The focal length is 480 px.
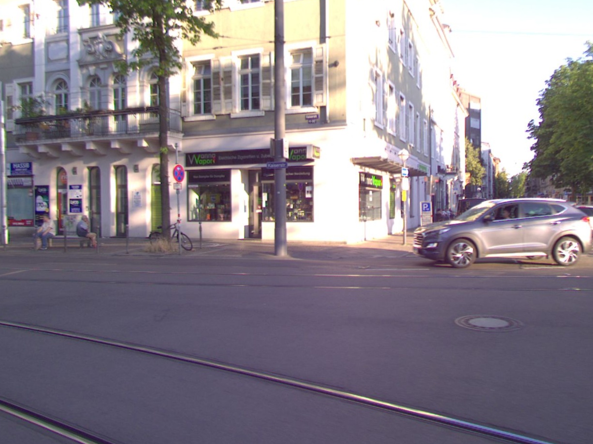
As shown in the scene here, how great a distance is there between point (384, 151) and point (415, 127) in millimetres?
8572

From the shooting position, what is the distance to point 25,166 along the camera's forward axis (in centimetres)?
2534

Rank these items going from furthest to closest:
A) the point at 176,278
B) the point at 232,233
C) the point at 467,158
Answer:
the point at 467,158 → the point at 232,233 → the point at 176,278

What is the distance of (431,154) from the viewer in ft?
126

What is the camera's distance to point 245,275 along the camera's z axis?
11.2 m

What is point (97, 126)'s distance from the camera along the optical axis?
2382 centimetres

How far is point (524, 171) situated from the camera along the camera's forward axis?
44753 millimetres

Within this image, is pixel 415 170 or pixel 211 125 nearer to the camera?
pixel 211 125

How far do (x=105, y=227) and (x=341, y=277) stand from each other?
53.8 ft

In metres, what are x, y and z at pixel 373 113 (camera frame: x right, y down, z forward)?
(3.59, -4.88, 21.88)

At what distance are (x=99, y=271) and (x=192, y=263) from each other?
2.45 metres

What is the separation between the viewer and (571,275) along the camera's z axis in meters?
9.76

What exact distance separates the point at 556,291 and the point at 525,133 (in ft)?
143

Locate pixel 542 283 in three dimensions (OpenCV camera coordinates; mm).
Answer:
(4664, 1138, 8733)

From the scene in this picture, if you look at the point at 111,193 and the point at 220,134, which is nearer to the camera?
the point at 220,134

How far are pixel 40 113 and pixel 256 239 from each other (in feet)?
41.5

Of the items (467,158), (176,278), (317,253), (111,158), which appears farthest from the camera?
(467,158)

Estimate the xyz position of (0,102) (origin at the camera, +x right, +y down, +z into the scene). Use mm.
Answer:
(-15082, -5986, 26423)

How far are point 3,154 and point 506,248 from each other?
2064 centimetres

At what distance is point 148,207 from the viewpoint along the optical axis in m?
22.7

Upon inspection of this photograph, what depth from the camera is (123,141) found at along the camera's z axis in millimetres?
21946

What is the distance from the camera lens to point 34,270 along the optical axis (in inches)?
498
